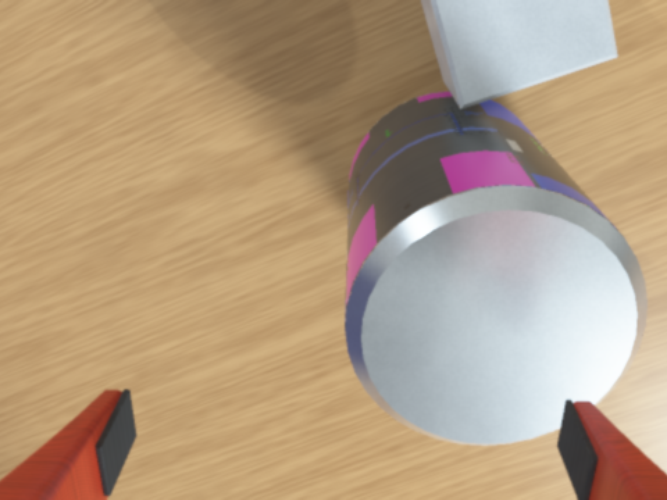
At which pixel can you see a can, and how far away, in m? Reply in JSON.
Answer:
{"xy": [481, 277], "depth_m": 0.156}

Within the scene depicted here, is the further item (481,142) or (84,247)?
(84,247)

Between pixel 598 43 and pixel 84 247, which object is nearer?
pixel 598 43

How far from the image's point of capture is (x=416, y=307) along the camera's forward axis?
160 mm

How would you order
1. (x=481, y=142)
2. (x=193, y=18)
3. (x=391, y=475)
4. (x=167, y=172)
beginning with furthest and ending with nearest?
(x=391, y=475)
(x=167, y=172)
(x=193, y=18)
(x=481, y=142)

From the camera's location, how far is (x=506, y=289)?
157 millimetres

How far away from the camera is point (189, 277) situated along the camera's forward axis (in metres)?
0.28

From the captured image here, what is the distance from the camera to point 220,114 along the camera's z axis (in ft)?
0.83

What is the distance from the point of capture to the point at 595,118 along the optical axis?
0.818 ft

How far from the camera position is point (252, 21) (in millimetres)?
239

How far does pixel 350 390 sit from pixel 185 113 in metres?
0.14

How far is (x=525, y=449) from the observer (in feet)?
1.04

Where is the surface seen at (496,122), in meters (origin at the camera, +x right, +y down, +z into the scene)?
(0.050, -0.039, 0.206)

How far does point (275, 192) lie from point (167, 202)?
43 millimetres

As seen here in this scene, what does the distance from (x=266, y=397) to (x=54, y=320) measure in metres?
0.10

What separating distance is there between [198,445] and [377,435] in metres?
0.09

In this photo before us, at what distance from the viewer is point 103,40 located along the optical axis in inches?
9.58

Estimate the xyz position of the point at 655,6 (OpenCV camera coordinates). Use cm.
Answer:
(11.2, -8.5, 23.2)
